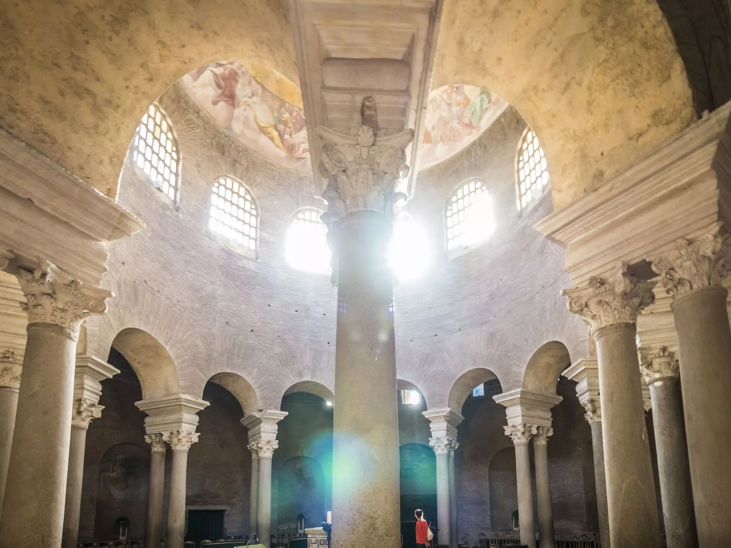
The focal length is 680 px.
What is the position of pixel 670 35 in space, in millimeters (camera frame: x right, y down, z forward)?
(3168, -2487, 7163)

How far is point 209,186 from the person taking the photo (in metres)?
18.4

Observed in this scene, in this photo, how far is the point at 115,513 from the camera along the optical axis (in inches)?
724

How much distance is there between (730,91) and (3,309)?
9.66 m

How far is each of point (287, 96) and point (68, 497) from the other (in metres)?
13.2

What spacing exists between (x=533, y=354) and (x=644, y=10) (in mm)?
10170

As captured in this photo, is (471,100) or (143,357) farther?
(471,100)

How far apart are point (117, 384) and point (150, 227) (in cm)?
611

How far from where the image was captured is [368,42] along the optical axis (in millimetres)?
5866

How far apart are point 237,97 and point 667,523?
15437mm

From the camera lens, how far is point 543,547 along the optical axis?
15.6 meters

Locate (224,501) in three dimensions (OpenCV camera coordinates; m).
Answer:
(-4.31, 6.98, 20.71)

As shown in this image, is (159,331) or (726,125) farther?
(159,331)

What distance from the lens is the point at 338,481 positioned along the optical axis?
4.88 metres

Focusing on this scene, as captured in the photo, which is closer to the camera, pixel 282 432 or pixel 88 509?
pixel 88 509

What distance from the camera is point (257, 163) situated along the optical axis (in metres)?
20.3

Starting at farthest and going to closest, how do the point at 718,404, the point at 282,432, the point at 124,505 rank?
the point at 282,432, the point at 124,505, the point at 718,404

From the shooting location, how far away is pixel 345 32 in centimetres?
579

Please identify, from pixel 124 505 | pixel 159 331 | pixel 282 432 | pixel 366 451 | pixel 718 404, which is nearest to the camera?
pixel 366 451

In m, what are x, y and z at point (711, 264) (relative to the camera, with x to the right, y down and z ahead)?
(3.38, -0.10, 6.74)

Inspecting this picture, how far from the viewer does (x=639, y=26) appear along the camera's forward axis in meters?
7.40

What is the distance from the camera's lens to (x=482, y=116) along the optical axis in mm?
19759

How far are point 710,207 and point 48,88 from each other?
7.11 m
